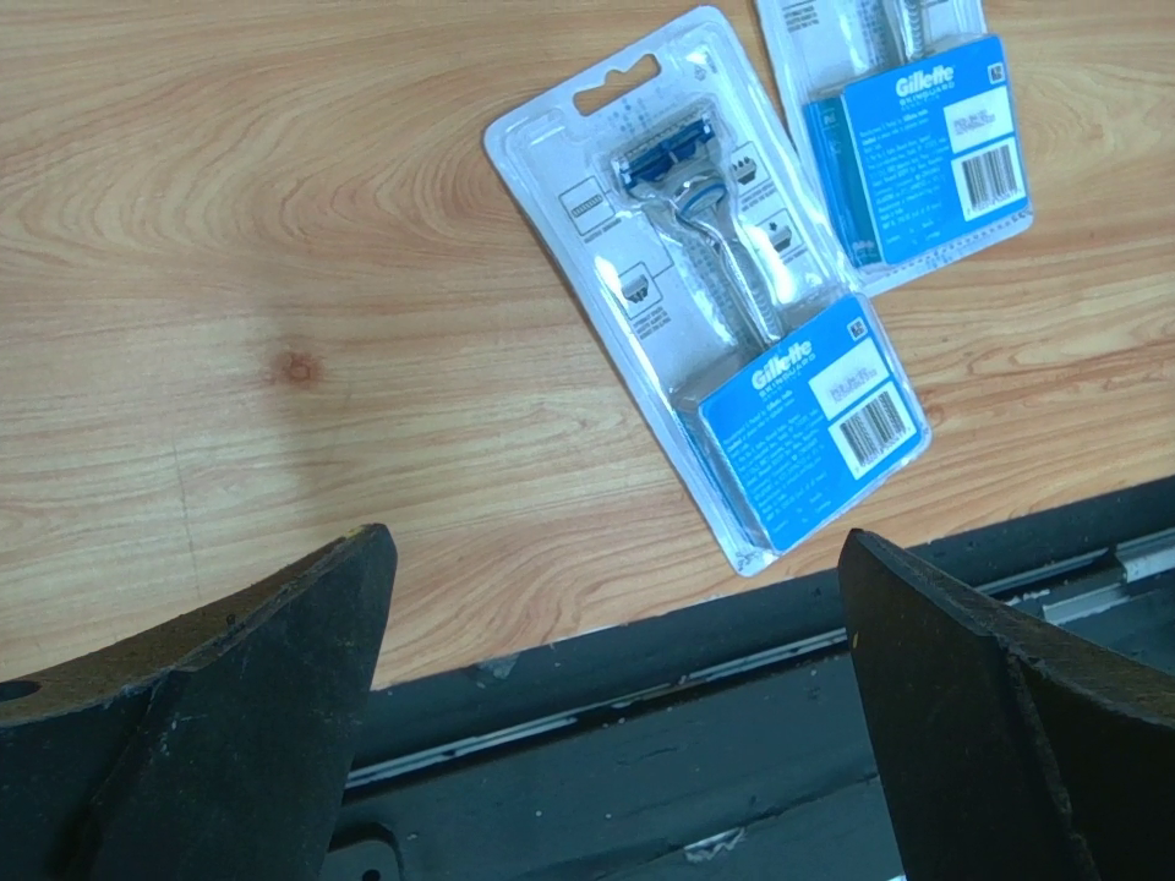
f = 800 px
### Give me a length estimate for the pack seen at (662, 193). I need it in meters. Leave out the unit.
0.188

### Width of the pack seen at (662, 193) please. I need it in meters. Leave out the unit.
0.100

### Quick one: depth of the pack seen at (662, 193), in meters? Leave out the unit.
0.277

### camera to the barcode seen at (874, 430) distance pls
I need it in meters. Leave out the unit.
0.311

